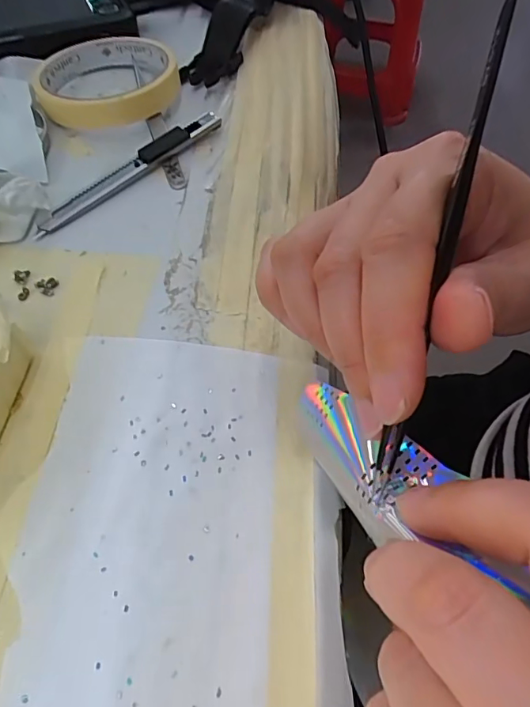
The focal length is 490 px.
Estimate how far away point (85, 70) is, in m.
0.300
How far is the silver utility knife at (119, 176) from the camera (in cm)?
27.4
